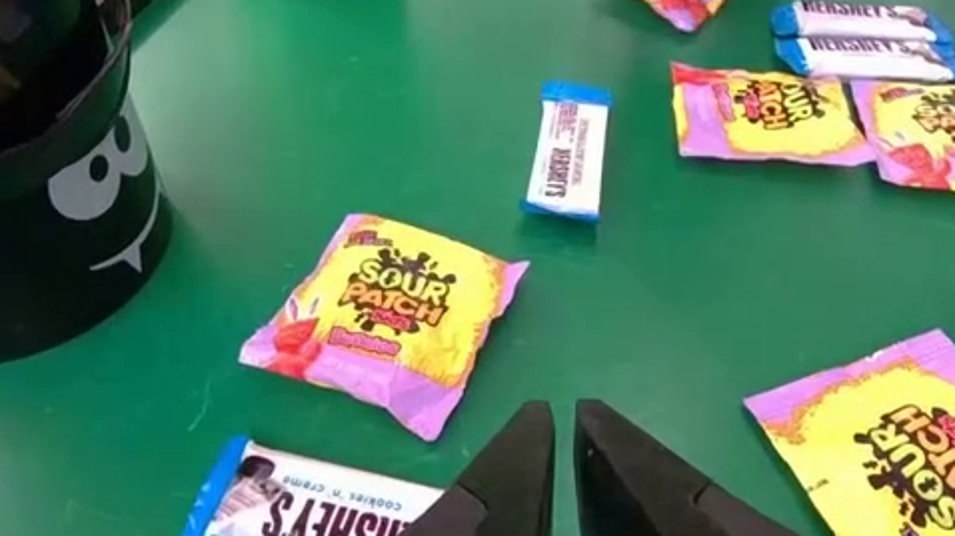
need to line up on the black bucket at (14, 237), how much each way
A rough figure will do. 6 in left, 1 in up
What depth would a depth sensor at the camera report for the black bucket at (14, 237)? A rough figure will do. roughly 8 in
